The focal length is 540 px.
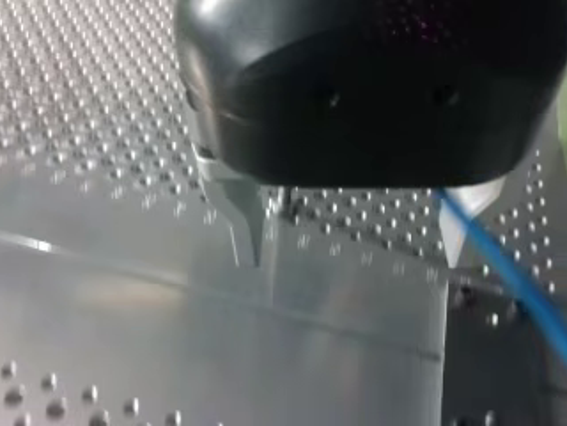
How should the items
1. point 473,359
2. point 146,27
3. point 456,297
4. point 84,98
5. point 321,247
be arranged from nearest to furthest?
point 473,359
point 456,297
point 321,247
point 84,98
point 146,27

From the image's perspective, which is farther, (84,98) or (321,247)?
(84,98)

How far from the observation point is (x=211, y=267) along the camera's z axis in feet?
1.008

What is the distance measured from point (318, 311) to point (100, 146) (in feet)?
0.632

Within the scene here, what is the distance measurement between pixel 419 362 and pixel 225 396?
99mm

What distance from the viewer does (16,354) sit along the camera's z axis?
259mm

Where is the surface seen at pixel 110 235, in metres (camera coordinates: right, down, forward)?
(-0.100, 0.013, 0.318)

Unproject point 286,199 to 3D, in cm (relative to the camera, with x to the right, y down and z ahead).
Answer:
(0.2, -0.8, 33.9)

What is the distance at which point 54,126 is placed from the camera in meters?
0.386

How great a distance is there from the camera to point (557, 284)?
0.319 meters

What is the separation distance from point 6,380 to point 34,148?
0.564 feet

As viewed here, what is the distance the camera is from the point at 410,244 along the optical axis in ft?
1.093

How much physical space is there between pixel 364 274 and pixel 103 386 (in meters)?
0.150

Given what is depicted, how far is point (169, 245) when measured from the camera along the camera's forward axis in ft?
1.038

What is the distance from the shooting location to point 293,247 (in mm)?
323

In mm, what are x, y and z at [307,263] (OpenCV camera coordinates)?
(14, 30, 315)

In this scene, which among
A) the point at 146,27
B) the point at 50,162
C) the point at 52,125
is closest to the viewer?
the point at 50,162

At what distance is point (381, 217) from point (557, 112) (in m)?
0.229

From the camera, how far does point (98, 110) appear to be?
0.403 meters

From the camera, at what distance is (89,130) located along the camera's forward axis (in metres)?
0.386

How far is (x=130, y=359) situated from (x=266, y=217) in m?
0.121

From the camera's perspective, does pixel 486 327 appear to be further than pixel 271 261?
No
